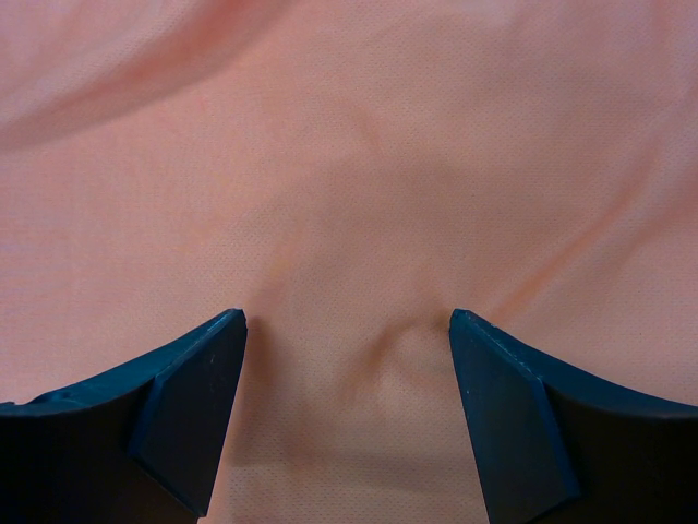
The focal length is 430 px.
depth of the surface at <307, 388> Answer: Its depth is about 15.4 cm.
Which is closer to where the photo was taken from, the surface at <117, 400> or the surface at <219, 31>? Answer: The surface at <117, 400> is closest.
What's the depth to the surface at <686, 374>? Answer: It's about 14.0 cm away.
From where this photo was taken, how far away is the surface at <215, 471>? Answer: I'd estimate 11.9 cm.
Find the distance between the surface at <506, 490> and the camera. Answer: Approximately 9.5 cm.
Does the surface at <587, 329> sit beyond the 7.3 cm mark from the camera? (Y/N) Answer: Y
